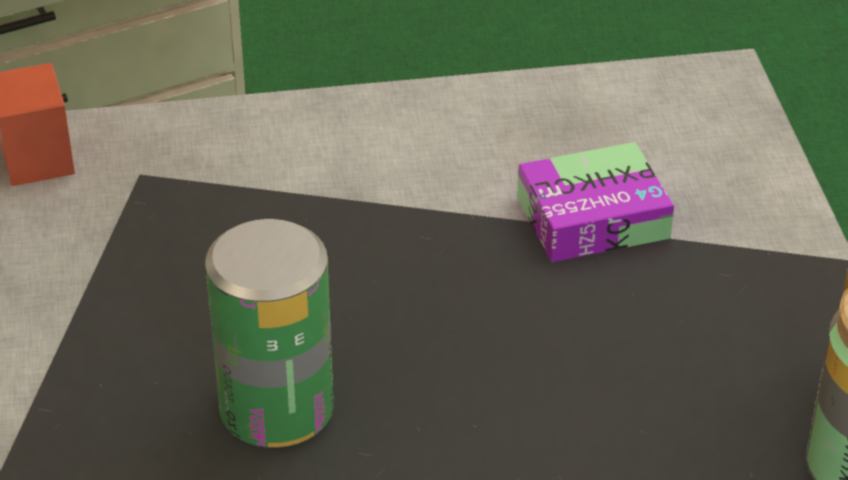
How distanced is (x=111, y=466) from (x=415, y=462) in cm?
17.2

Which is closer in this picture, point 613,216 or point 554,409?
point 554,409

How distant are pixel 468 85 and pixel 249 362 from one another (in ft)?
1.25

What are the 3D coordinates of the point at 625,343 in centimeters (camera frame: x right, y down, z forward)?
(12.2, 6.2, 117.9)

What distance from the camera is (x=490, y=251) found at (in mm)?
1243

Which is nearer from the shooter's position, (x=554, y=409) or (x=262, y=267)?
(x=262, y=267)

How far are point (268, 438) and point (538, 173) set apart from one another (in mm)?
271

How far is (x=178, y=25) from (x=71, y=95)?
0.507 ft

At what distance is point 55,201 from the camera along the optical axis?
1.28m

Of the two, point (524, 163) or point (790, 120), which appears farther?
point (790, 120)

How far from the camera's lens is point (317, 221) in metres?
1.26

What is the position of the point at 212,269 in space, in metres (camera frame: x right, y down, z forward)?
(-0.114, 0.016, 1.049)

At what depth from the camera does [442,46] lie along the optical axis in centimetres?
271.5

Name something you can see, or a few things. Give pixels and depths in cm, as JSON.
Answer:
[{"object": "block", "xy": [34, 125], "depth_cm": 126.6}]

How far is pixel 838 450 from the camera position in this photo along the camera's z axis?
41.55 inches

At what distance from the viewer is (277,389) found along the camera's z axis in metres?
1.08

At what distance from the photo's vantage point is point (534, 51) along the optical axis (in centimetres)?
270.6

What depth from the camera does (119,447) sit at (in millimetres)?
1114
